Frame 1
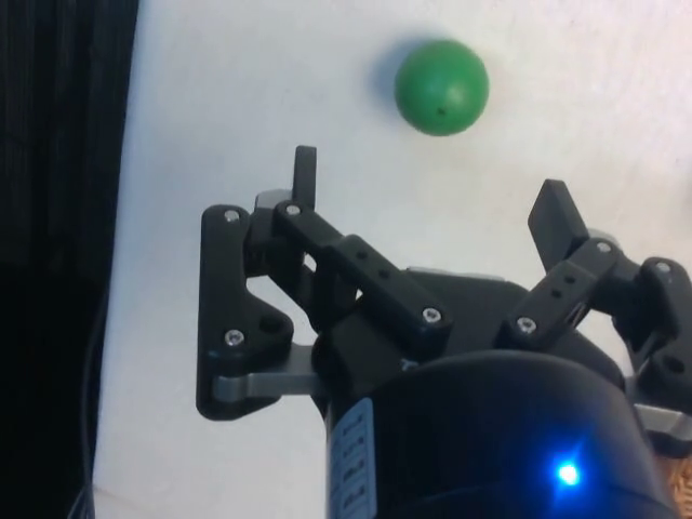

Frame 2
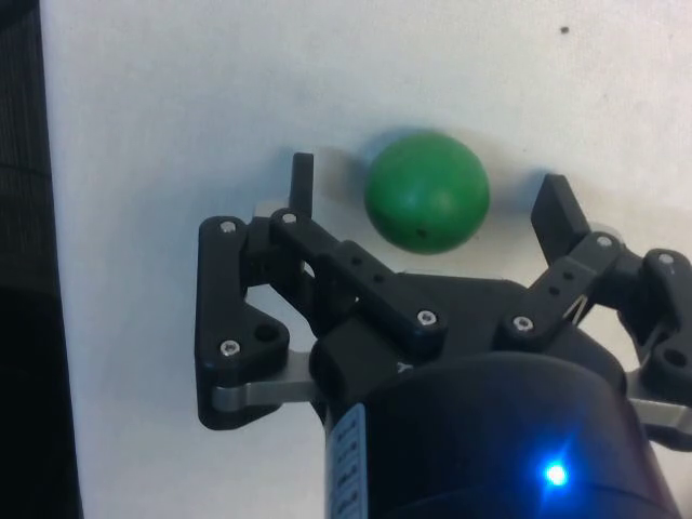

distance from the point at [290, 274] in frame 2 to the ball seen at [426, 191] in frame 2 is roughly 58 mm
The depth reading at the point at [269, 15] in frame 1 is 314 mm.
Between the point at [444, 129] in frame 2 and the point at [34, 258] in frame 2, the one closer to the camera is the point at [444, 129] in frame 2.
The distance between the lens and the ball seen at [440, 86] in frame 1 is 293 mm.
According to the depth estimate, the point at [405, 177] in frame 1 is 364 mm from the camera.
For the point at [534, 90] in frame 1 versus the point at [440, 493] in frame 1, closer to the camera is the point at [440, 493] in frame 1.
